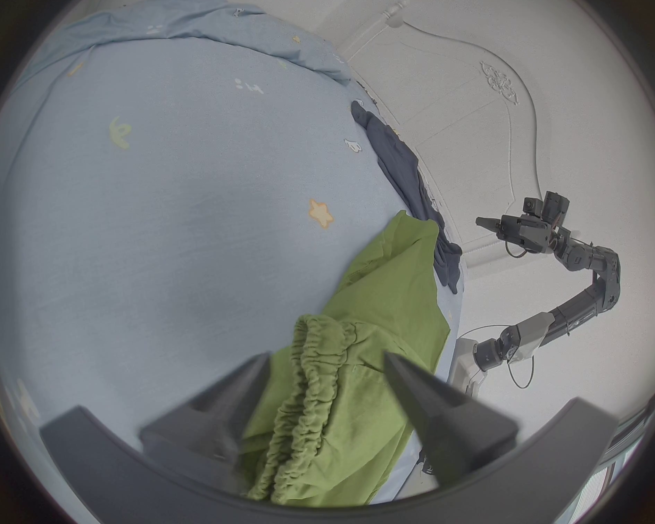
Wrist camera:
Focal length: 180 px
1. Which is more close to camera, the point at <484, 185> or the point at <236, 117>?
the point at <236, 117>
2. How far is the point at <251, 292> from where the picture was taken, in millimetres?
approx. 132 millimeters
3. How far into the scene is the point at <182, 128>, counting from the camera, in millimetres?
approx. 121 millimeters
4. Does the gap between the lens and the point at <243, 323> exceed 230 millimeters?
no
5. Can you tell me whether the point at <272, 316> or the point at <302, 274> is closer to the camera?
the point at <272, 316>
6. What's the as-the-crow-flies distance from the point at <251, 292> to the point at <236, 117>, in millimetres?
approx. 206 millimeters
